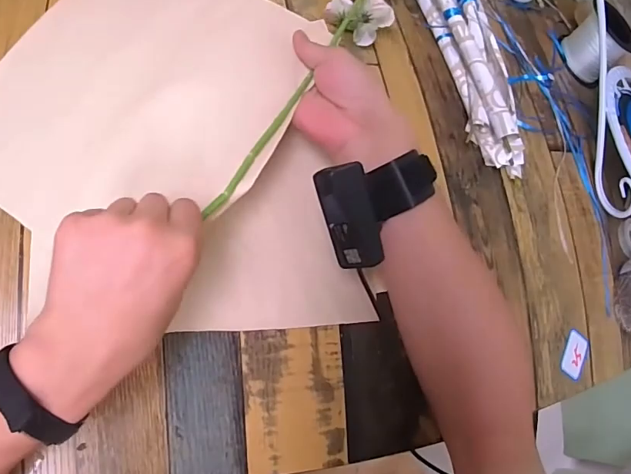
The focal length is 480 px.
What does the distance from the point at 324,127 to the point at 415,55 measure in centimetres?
21.3

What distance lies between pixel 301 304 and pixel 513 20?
0.497 meters

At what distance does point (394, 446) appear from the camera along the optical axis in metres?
0.364

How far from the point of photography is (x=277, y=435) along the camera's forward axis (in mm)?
339

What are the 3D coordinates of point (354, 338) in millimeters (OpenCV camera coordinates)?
(34, 81, 380)

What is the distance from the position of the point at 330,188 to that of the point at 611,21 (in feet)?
1.636

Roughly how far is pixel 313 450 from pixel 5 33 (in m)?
0.462

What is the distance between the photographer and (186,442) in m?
0.316

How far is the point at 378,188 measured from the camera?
1.047 ft

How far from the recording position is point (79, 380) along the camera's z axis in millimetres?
219

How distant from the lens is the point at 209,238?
1.194 ft

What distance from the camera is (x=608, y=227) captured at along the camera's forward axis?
20.28 inches

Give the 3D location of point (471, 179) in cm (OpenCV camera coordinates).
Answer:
(16.0, -5.4, 45.9)

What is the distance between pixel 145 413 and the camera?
1.033 feet

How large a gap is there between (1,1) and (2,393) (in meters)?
0.392

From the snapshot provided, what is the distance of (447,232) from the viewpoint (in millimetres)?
330

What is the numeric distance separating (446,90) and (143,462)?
449mm

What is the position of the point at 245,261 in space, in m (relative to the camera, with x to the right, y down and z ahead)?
(-0.055, 0.019, 0.368)
